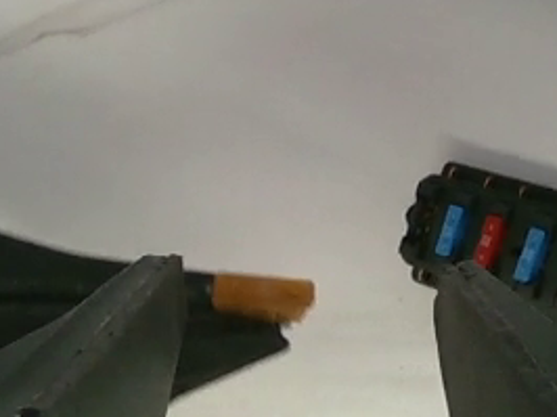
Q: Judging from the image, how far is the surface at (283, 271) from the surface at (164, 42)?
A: They're about 15.0 centimeters apart.
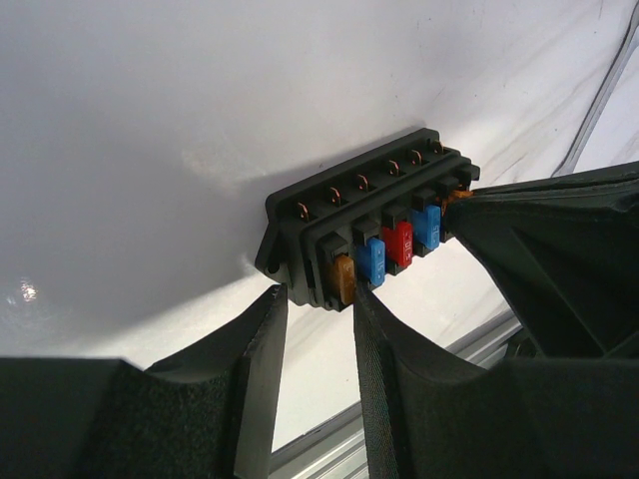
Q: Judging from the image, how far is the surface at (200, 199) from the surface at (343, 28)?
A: They're about 8.2 centimeters apart.
